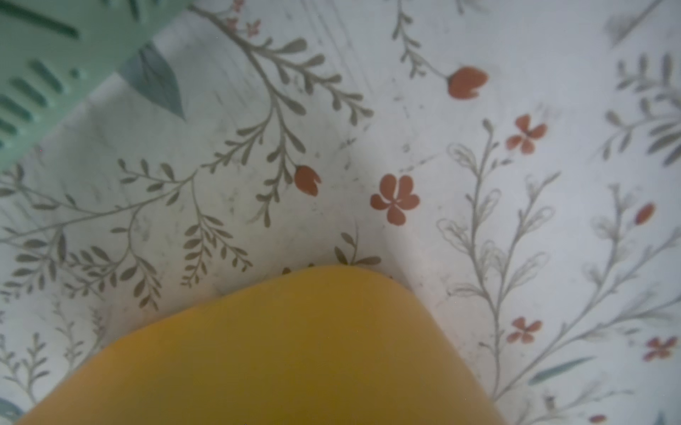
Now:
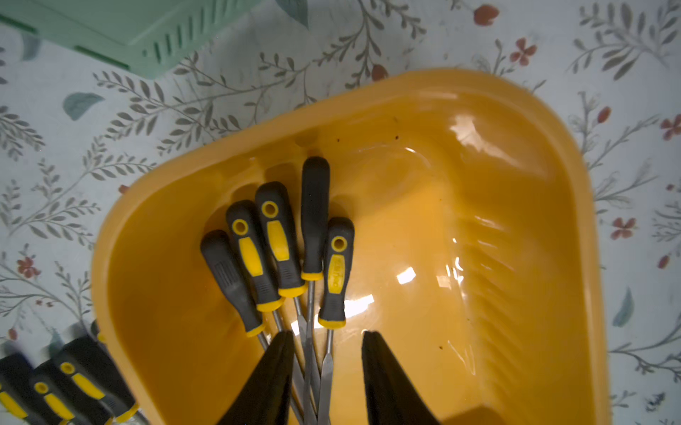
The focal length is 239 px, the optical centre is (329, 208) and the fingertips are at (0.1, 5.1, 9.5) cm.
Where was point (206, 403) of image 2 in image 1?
out of view
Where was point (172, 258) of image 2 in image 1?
out of view
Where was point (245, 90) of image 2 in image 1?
[108, 212]
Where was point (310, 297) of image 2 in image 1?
out of view
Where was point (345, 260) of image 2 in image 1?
out of view
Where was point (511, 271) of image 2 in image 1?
out of view
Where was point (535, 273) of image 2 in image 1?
out of view
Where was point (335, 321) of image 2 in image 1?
out of view
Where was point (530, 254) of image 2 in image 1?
out of view
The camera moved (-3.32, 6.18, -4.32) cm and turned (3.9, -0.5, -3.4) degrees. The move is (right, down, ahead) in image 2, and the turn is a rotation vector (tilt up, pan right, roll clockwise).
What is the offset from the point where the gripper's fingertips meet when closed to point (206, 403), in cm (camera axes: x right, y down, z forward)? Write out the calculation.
Match in image 1: out of view, so can't triangulate
Depth by eye ≈ 11.1 cm
Right of the camera ≈ -5.7 cm
Down from the camera ≈ 8.5 cm
From the fingertips = (right, down, depth) − fingertips = (-5.7, 8.5, 11.1) − (0.1, 5.1, 9.5) = (-5.8, 3.4, 1.6) cm
Between the fingers? no
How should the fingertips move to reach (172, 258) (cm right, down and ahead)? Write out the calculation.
Match in image 1: out of view, so can't triangulate
Depth by eye ≈ 10.7 cm
Right of the camera ≈ -7.1 cm
Down from the camera ≈ 2.1 cm
From the fingertips = (right, down, depth) − fingertips = (-7.1, 2.1, 10.7) − (0.1, 5.1, 9.5) = (-7.2, -3.0, 1.2) cm
Between the fingers? no
